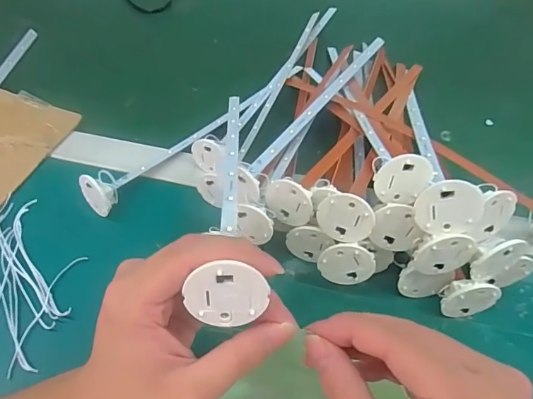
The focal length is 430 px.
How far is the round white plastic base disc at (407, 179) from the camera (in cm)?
30.0
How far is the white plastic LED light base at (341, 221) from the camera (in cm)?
29.8
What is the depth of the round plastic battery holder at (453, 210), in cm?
27.0
